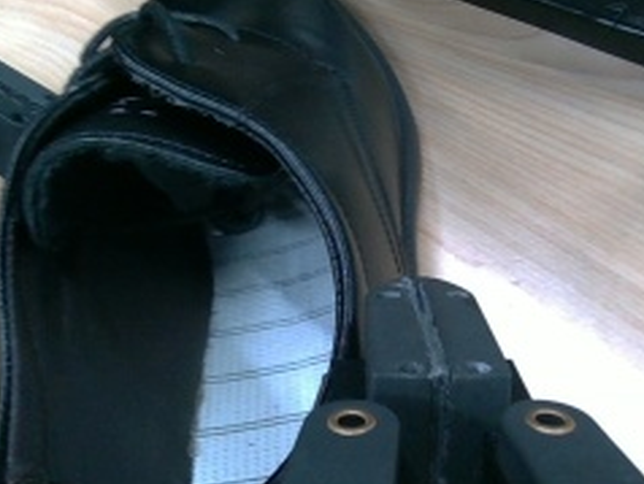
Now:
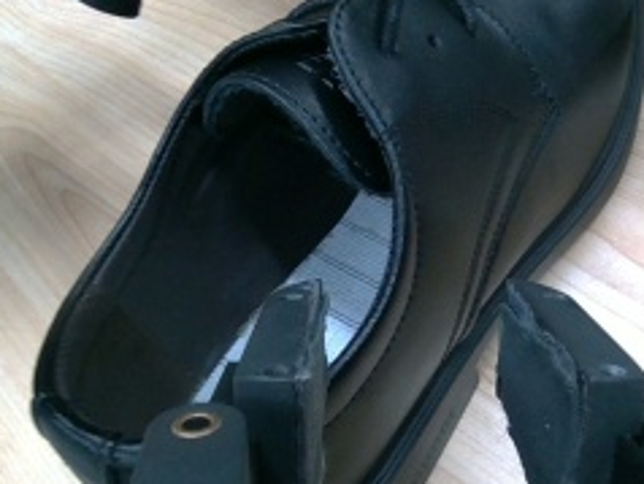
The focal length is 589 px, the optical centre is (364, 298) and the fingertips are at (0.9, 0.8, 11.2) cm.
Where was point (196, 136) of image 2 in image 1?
[30, 261]
